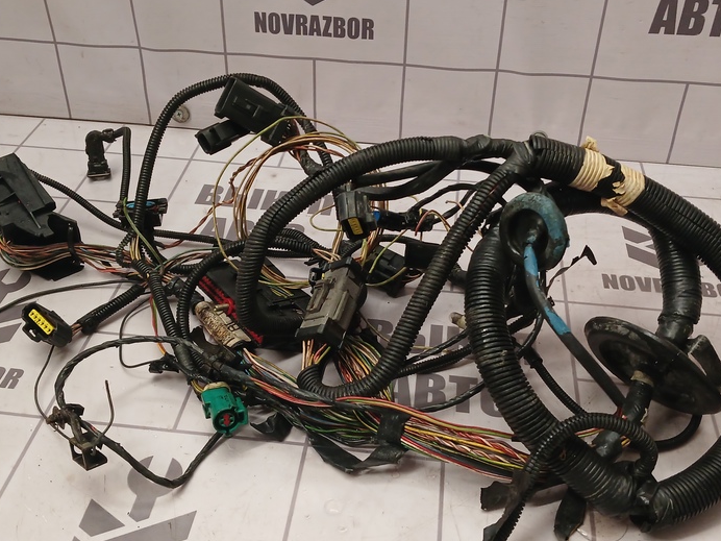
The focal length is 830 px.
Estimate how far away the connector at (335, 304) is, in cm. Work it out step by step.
Opposite edges: (354, 260), (316, 341)
Real size ≈ 7.2 cm
Size in the image = √((354 - 316)² + (341 - 260)²) = 89 px
Depth = focal length · real size / size in the image = 830 · 7.2 / 89 = 67.1 cm
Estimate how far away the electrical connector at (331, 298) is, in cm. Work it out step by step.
Opposite edges: (355, 261), (317, 341)
Real size ≈ 7.2 cm
Size in the image = √((355 - 317)² + (341 - 261)²) = 89 px
Depth = focal length · real size / size in the image = 830 · 7.2 / 89 = 67.1 cm
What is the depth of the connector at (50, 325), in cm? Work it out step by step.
Opposite edges: (21, 314), (72, 339)
Real size ≈ 4.6 cm
Size in the image = √((72 - 21)² + (339 - 314)²) = 57 px
Depth = focal length · real size / size in the image = 830 · 4.6 / 57 = 67.0 cm
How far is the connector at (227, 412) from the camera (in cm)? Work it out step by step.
Opposite edges: (207, 384), (237, 429)
Real size ≈ 3.9 cm
Size in the image = √((237 - 207)² + (429 - 384)²) = 54 px
Depth = focal length · real size / size in the image = 830 · 3.9 / 54 = 59.9 cm
